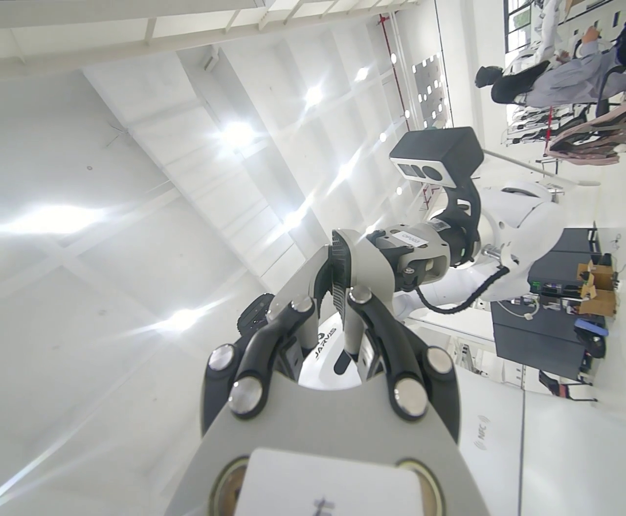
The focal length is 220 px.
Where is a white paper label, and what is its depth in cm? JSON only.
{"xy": [283, 483], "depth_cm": 4.4}
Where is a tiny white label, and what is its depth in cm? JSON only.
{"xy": [405, 237], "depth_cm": 23.2}
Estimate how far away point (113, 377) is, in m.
3.26
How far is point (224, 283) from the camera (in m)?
4.61
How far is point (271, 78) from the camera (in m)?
4.71
